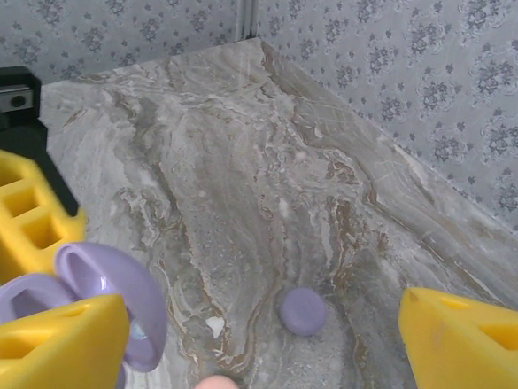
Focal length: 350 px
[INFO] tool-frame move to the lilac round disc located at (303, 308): right by 4.4 cm / down by 21.3 cm / forward by 19.7 cm
